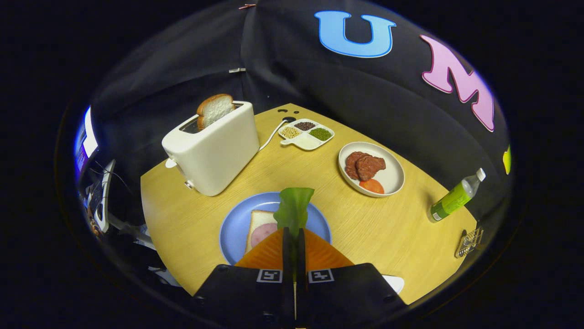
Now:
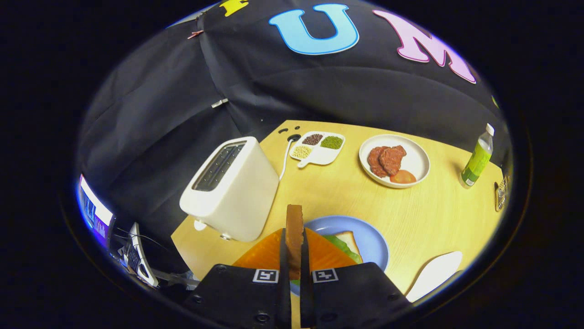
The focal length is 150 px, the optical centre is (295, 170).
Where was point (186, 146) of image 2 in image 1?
[189, 100]
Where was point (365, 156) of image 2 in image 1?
[345, 155]
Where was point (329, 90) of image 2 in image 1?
[340, 89]
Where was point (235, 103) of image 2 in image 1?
[250, 75]
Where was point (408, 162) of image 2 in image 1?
[383, 175]
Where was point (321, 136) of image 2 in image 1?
[313, 125]
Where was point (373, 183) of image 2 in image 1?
[342, 181]
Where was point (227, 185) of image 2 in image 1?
[209, 132]
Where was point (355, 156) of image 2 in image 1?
[335, 152]
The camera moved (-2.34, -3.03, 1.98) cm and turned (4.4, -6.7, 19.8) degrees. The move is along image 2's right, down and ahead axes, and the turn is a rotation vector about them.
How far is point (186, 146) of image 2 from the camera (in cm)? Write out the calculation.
Match in image 1: (189, 100)
Lens distortion: too large to triangulate
Estimated depth: about 65.0 cm
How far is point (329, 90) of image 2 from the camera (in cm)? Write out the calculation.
Match in image 1: (340, 89)
Lens distortion: too large to triangulate
Estimated depth: about 48.9 cm
